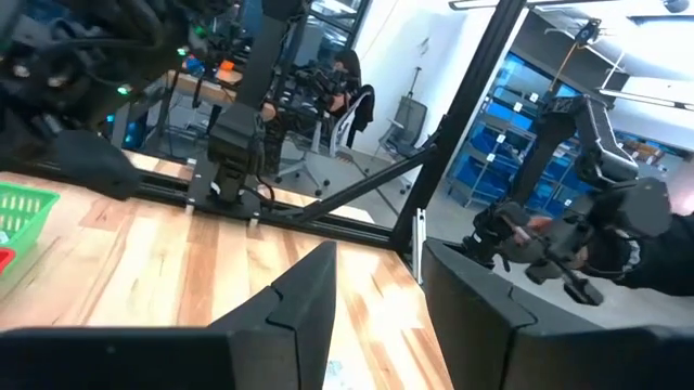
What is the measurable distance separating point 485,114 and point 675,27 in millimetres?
1979

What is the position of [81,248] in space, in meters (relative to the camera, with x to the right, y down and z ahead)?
(-0.320, 0.060, 0.416)

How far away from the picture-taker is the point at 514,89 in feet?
15.35

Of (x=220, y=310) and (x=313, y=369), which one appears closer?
(x=313, y=369)

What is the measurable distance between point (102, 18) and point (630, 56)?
18.992 feet

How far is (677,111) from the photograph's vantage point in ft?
14.32

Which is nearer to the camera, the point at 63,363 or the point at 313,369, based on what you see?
the point at 63,363

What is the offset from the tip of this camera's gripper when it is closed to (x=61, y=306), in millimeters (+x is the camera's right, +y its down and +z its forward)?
(-290, 86, 228)

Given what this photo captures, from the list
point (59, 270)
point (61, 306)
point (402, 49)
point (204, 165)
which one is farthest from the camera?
point (402, 49)

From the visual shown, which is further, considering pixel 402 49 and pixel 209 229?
pixel 402 49

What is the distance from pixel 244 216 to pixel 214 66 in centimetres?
149.0

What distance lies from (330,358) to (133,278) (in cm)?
24.6

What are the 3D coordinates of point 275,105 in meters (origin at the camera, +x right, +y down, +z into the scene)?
(-0.409, -0.519, 1.962)

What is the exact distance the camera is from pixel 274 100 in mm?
1973

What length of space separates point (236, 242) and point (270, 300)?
51.8cm

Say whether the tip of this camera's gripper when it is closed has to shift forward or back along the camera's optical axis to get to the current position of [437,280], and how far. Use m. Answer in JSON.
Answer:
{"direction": "back", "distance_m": 0.019}

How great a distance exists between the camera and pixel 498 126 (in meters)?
4.64

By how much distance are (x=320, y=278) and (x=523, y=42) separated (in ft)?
17.86

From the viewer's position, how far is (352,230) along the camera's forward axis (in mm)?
724

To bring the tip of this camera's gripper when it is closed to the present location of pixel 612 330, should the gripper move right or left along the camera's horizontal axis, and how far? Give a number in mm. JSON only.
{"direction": "right", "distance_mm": 20}

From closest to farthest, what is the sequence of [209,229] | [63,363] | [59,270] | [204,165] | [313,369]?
[63,363] < [313,369] < [59,270] < [209,229] < [204,165]

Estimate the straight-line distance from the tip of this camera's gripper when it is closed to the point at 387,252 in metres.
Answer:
0.63

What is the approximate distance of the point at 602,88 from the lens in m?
4.71

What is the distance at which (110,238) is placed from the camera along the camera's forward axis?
0.45 m

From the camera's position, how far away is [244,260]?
51.8cm

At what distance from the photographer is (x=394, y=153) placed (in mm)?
4256

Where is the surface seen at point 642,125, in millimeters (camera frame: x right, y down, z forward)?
(3898, -975, 4615)
